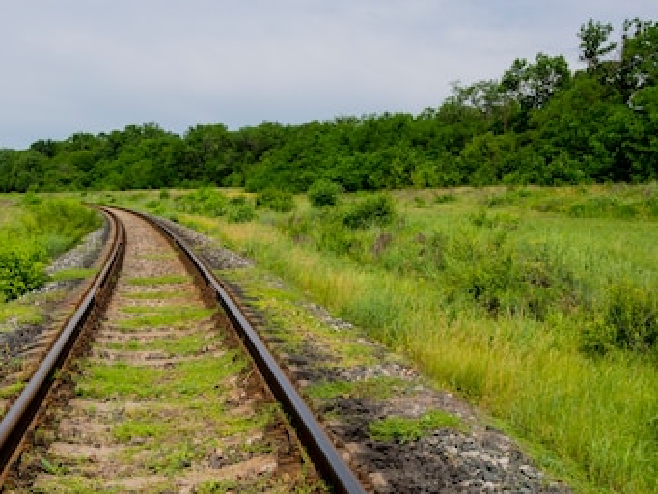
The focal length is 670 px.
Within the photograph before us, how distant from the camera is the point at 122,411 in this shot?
516 centimetres

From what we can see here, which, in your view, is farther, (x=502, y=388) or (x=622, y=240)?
(x=622, y=240)

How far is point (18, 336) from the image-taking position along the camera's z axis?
7816mm

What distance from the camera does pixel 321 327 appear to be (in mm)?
8412

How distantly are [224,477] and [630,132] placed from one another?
60824mm

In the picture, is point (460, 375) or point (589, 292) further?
point (589, 292)

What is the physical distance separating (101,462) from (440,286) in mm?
7726

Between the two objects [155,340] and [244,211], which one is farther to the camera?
[244,211]

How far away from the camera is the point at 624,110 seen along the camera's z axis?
198ft

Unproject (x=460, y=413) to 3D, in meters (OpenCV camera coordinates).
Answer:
(1.02, 1.30, 5.19)

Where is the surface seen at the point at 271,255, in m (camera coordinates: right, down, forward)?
(-1.35, 0.20, 15.61)

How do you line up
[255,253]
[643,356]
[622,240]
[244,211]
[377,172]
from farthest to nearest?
1. [377,172]
2. [244,211]
3. [622,240]
4. [255,253]
5. [643,356]

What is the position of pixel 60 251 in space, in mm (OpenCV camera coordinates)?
(-7494, 135, 18719)

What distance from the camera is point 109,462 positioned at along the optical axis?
4247 millimetres

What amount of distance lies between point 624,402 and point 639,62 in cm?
7767

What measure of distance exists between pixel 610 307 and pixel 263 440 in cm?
525

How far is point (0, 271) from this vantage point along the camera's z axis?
435 inches

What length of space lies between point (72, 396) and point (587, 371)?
182 inches

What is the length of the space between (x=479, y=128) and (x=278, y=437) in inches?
2996

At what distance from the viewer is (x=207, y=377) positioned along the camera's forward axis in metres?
6.00

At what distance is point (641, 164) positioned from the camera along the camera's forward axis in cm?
5670

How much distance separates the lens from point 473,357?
630 centimetres

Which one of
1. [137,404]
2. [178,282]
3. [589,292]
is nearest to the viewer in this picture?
[137,404]
